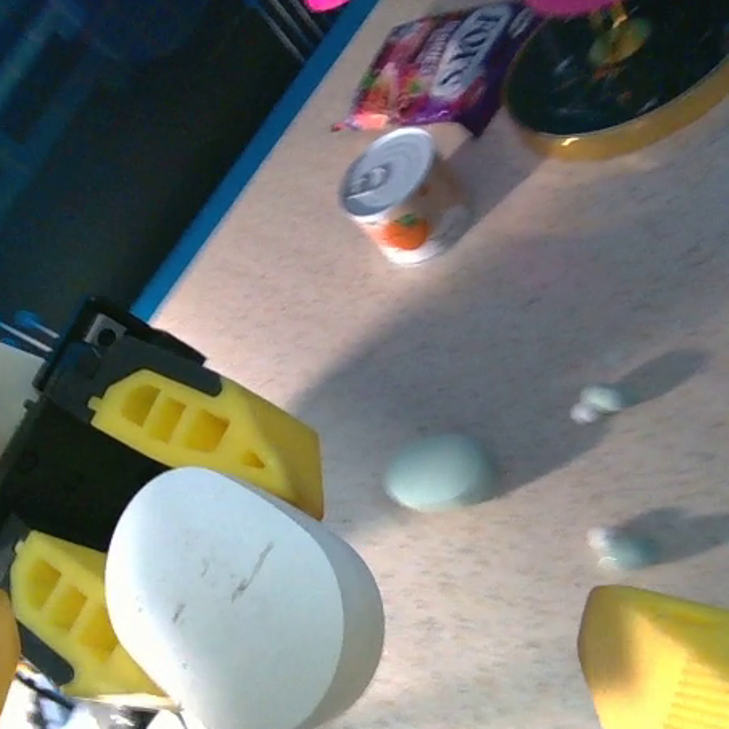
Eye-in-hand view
**Question:** Would someone who claims the earbuds at <599, 401> lies right of the image centre be mistaken?
**Answer:** no

**Question:** If the arm jogs its gripper a bit to the left in the camera image, does that move it toward or away from the earbuds at <599, 401>?
**Answer:** away from

